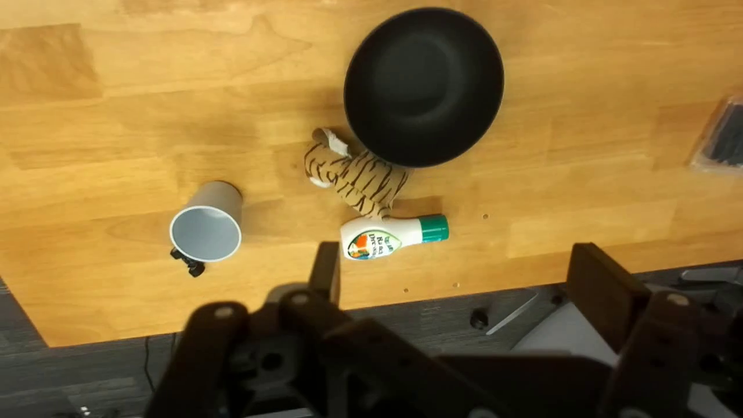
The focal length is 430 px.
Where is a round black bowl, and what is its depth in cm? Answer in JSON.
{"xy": [424, 76], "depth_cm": 50.0}
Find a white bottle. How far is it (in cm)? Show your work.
Pixel: (372, 237)
Edge pixels: (341, 239), (448, 235)
Size in the image = sqrt((448 - 341)**2 + (239 - 235)**2) = 107 px
True size ~ 14.5 cm
Depth = focal length * true size / size in the image = 430 * 14.5 / 107 = 58.3 cm
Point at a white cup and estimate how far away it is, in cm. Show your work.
Pixel: (205, 225)
Edge pixels: (205, 262), (206, 183)
Size in the image = sqrt((206 - 205)**2 + (262 - 183)**2) = 79 px
True size ~ 9.6 cm
Depth = focal length * true size / size in the image = 430 * 9.6 / 79 = 52.3 cm
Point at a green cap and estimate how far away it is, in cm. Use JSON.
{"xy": [434, 225], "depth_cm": 57.8}
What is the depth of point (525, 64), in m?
0.512
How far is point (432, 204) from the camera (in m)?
0.600
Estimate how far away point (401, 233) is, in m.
0.572
